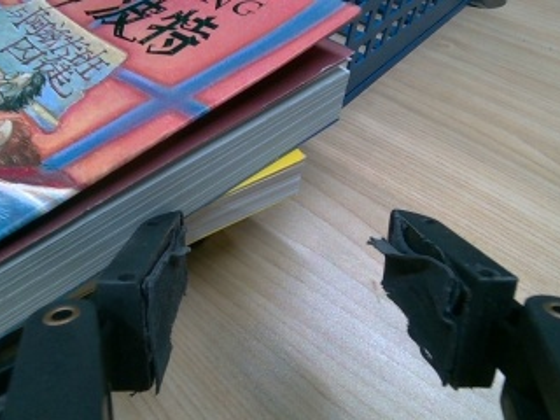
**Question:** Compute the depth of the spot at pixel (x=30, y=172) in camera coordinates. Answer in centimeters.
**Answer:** about 7.9 cm

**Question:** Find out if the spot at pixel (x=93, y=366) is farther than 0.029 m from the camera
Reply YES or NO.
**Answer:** YES

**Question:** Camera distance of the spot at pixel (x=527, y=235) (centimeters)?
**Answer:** about 17.8 cm

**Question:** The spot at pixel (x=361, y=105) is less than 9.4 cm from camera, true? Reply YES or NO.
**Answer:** NO

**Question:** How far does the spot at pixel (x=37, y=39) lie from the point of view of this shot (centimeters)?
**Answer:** about 11.7 cm

